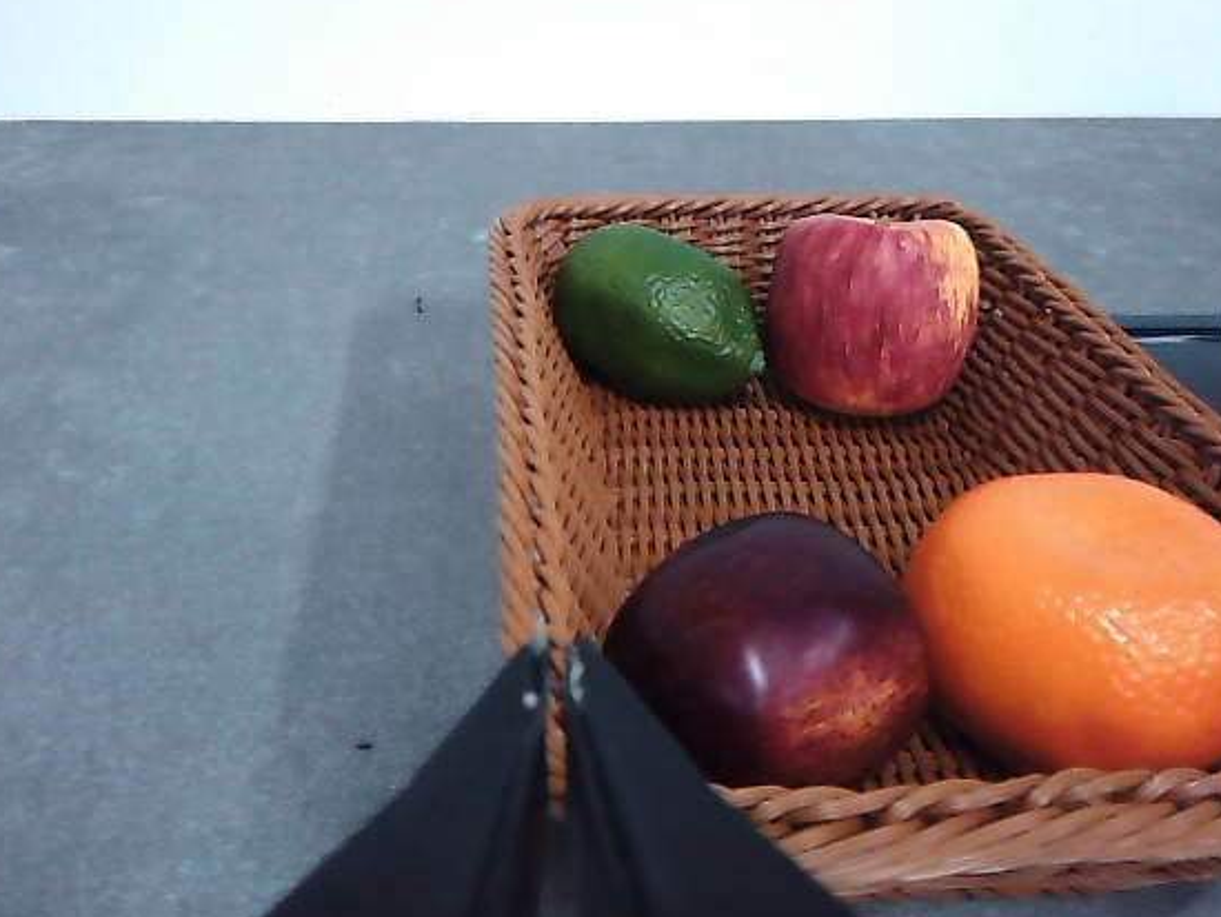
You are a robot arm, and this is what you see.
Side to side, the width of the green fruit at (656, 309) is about 5.7cm.
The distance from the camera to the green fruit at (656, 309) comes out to 34.8cm.
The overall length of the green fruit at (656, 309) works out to 8.2cm.
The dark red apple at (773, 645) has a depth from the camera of 19.8cm.
